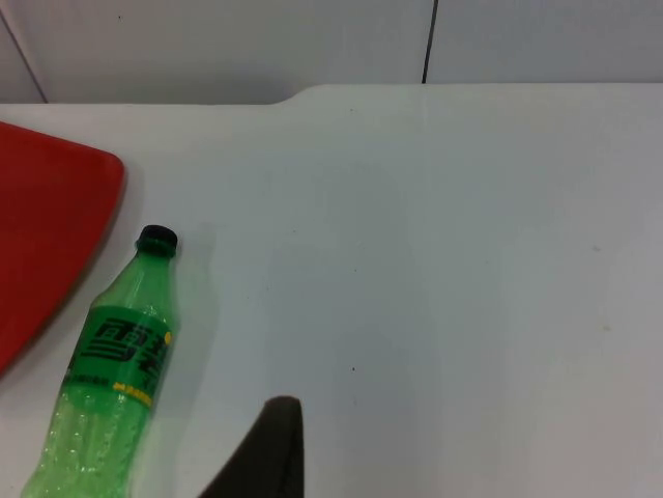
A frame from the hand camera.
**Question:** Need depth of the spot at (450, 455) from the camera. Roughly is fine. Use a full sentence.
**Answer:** Relative to the camera, the spot at (450, 455) sits at a depth of 45 centimetres.

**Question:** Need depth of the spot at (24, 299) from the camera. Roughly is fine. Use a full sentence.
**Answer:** Relative to the camera, the spot at (24, 299) sits at a depth of 51 centimetres.

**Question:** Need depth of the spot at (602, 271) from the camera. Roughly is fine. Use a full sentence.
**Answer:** Relative to the camera, the spot at (602, 271) sits at a depth of 53 centimetres.

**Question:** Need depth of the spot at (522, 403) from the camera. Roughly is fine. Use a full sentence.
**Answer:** Relative to the camera, the spot at (522, 403) sits at a depth of 47 centimetres.

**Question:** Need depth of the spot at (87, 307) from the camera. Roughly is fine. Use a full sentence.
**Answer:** Relative to the camera, the spot at (87, 307) sits at a depth of 52 centimetres.

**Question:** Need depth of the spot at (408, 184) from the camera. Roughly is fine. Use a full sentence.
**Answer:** Relative to the camera, the spot at (408, 184) sits at a depth of 58 centimetres.

